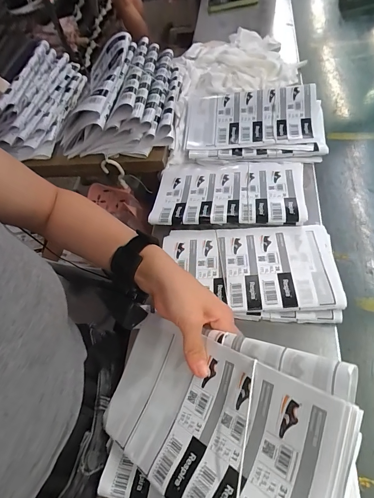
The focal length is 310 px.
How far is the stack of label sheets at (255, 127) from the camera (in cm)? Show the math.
Edges: (184, 131), (323, 120)
True size ~ 26.5 cm
Size in the image = sqrt((323 - 184)**2 + (131 - 120)**2) = 139 px
Depth = focal length * true size / size in the image = 310 * 26.5 / 139 = 59.1 cm
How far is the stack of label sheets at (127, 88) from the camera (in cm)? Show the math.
Edges: (122, 32), (122, 154)
True size ~ 24.4 cm
Size in the image = 154 - 32 = 122 px
Depth = focal length * true size / size in the image = 310 * 24.4 / 122 = 62.0 cm
